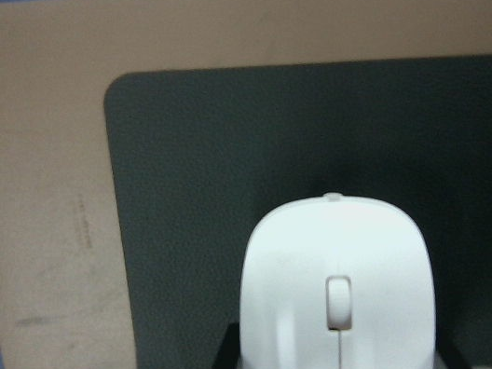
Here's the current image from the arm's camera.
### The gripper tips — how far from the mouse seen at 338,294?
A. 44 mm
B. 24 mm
A

